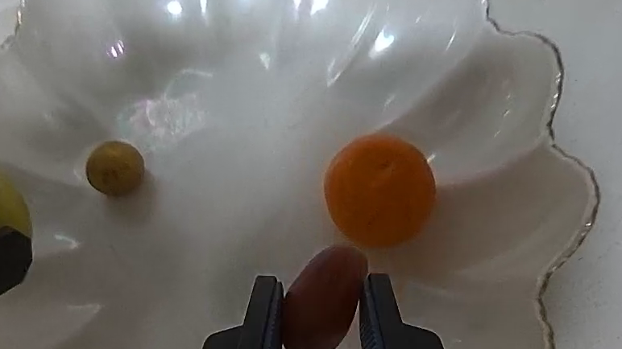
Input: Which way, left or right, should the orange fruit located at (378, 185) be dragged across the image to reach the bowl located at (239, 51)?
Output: Left.
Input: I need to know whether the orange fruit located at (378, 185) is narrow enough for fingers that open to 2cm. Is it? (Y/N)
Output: N.
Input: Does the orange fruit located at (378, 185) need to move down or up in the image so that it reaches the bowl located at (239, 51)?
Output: Up.
